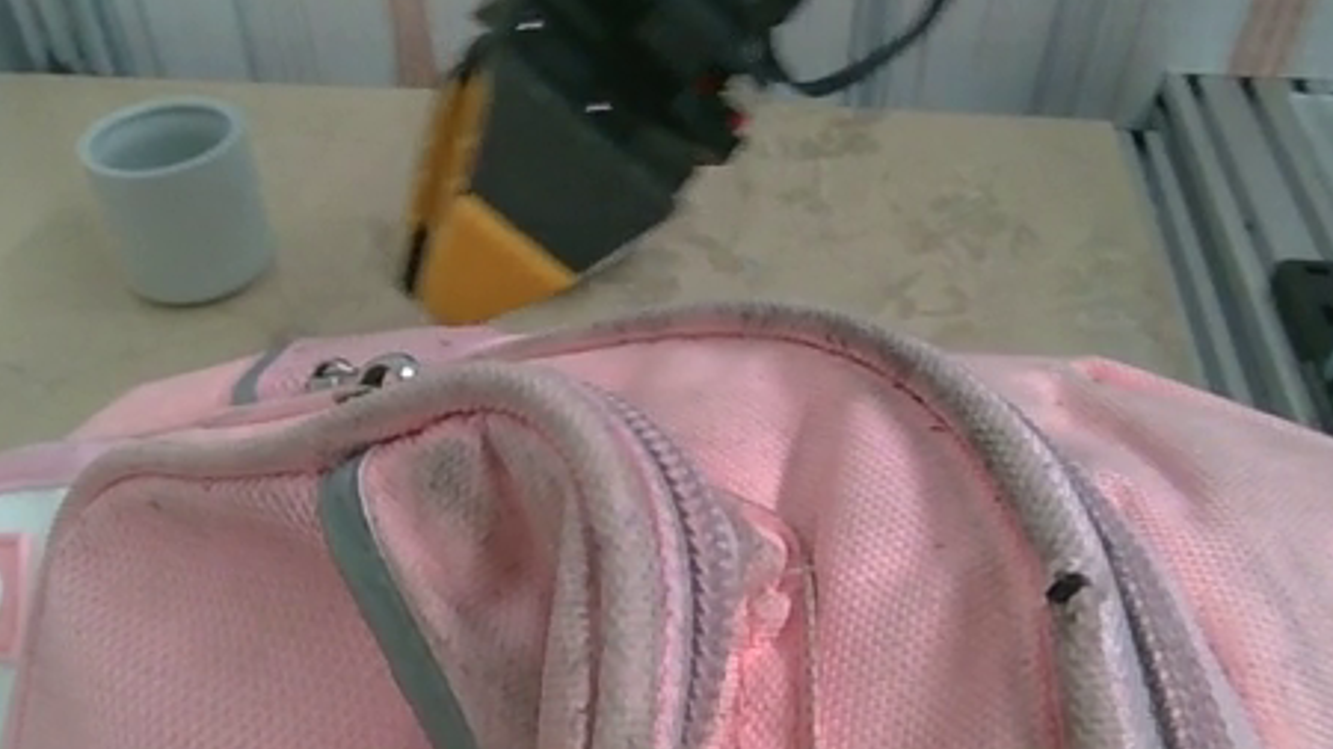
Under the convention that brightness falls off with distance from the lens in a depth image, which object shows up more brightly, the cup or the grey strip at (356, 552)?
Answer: the grey strip
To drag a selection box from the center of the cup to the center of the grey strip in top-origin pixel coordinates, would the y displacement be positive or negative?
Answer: positive
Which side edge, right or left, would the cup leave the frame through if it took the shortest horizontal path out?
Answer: left
